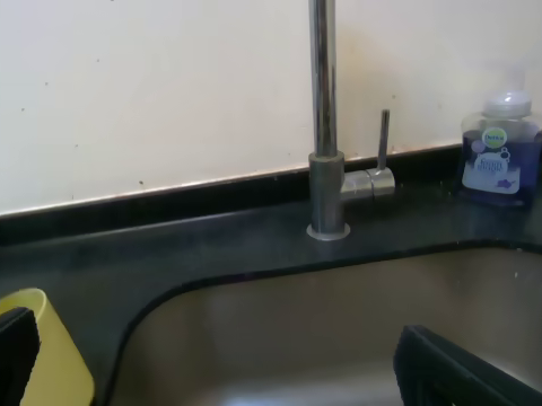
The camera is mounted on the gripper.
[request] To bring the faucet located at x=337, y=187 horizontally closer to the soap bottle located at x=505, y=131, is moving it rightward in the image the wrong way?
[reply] No
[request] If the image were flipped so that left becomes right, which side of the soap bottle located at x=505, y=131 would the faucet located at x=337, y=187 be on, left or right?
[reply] Right
